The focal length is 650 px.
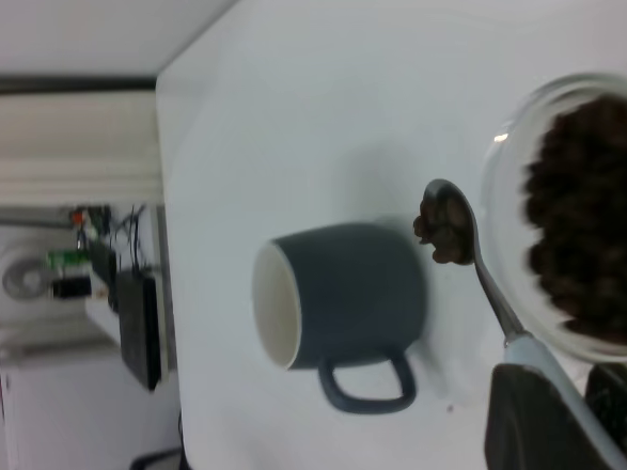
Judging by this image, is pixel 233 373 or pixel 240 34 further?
pixel 233 373

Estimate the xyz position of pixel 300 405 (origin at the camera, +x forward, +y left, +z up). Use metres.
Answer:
(0.576, 0.011, -0.151)

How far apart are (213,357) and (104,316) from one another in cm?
129.5

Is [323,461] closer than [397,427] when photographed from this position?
No

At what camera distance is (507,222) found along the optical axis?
23.0cm

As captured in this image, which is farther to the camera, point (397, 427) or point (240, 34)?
point (240, 34)

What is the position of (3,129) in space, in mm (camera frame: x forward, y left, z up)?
(877, 417, 142)

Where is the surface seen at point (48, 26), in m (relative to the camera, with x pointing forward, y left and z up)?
(0.687, 0.279, 0.220)

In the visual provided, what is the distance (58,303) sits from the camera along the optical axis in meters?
2.832

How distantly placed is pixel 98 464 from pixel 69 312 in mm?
662

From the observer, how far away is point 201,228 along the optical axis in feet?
2.615

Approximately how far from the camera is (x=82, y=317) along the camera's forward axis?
2.885m

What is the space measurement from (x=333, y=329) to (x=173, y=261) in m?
0.617

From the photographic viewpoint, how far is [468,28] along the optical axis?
0.338 metres

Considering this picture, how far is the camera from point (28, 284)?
260.7 cm

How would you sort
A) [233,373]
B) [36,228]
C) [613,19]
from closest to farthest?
[613,19]
[233,373]
[36,228]

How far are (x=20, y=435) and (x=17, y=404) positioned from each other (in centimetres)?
13.2

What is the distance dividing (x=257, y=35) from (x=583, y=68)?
363 millimetres

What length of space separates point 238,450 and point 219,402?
7.2cm

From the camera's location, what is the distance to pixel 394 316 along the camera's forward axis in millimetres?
373

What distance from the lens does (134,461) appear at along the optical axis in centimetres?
265.7

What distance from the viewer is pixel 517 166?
8.84 inches

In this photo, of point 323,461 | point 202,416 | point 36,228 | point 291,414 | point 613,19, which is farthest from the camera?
point 36,228
